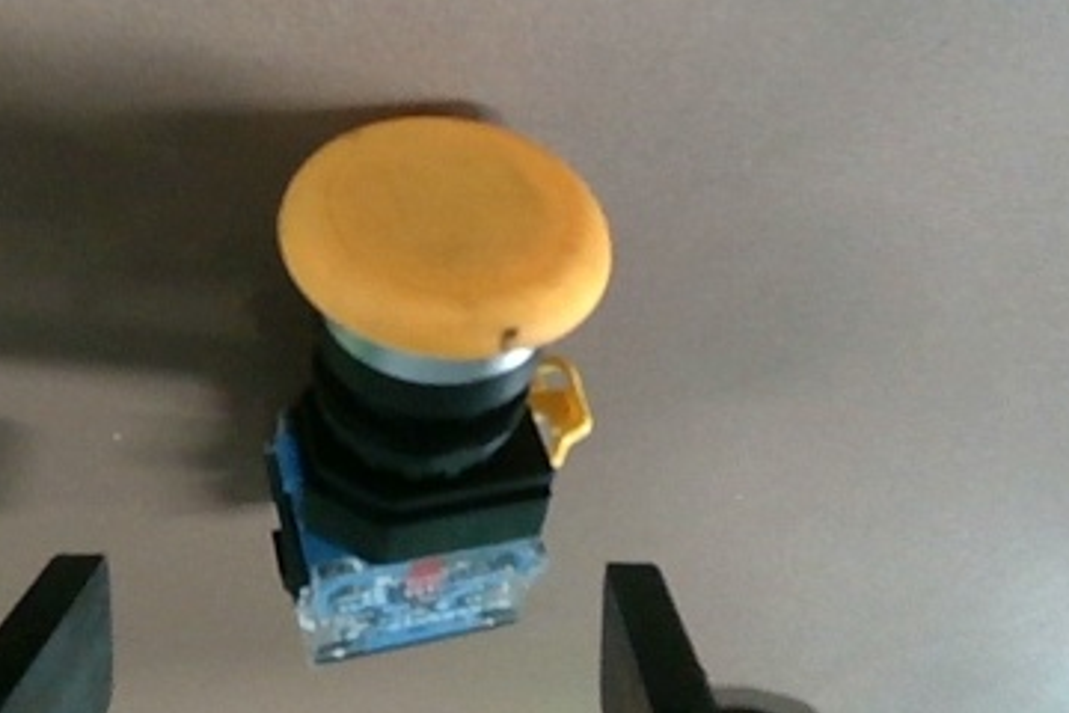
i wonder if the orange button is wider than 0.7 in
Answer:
yes
